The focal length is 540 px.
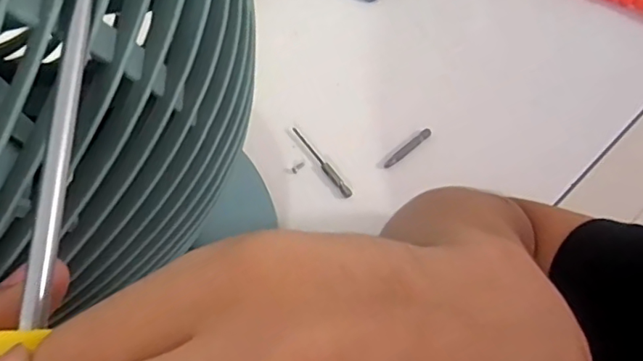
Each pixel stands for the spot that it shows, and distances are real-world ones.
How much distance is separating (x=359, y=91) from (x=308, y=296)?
392 mm

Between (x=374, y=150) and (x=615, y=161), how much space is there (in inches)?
48.48

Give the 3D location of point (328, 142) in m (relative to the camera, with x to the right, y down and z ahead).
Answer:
(0.006, -0.031, 0.447)

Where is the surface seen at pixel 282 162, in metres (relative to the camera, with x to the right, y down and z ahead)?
(-0.031, -0.014, 0.441)

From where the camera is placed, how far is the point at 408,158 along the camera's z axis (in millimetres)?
443

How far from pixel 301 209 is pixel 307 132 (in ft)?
0.220

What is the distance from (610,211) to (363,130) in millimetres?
1238

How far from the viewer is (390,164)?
1.432 ft

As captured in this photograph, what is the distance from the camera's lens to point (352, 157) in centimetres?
44.3

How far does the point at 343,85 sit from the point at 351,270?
37.9 cm

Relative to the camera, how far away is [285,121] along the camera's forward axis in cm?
45.1

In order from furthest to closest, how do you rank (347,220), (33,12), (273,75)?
(273,75)
(347,220)
(33,12)

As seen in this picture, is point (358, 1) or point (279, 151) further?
point (358, 1)

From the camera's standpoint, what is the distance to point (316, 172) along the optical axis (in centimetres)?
43.8

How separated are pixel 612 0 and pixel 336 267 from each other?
506 millimetres

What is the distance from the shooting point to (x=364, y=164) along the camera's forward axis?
0.442m

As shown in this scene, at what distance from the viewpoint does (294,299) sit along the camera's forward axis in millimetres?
85

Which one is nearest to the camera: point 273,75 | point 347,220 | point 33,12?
point 33,12

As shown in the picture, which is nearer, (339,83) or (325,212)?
(325,212)

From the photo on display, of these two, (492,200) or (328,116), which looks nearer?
(492,200)

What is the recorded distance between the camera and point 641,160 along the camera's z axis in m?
1.418

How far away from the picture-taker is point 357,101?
1.515 ft

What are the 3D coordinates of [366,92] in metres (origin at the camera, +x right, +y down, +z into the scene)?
(0.039, -0.075, 0.466)
